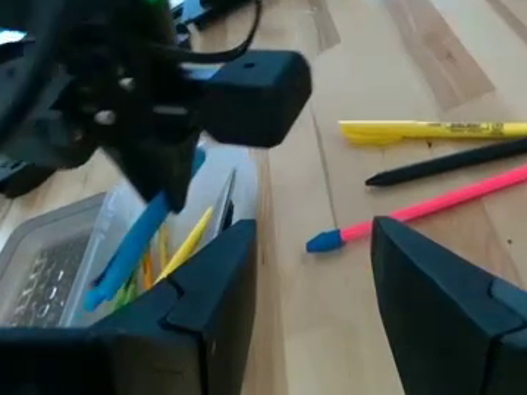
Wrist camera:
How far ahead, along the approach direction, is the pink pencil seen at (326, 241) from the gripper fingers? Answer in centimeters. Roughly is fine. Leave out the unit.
17
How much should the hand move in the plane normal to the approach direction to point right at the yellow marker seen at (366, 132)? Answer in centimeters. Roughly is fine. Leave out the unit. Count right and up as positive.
(+6, -5)
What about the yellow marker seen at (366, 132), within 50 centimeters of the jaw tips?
Yes.
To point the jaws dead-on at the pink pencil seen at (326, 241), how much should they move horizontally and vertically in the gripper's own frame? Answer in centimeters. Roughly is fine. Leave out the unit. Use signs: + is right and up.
(+2, -10)
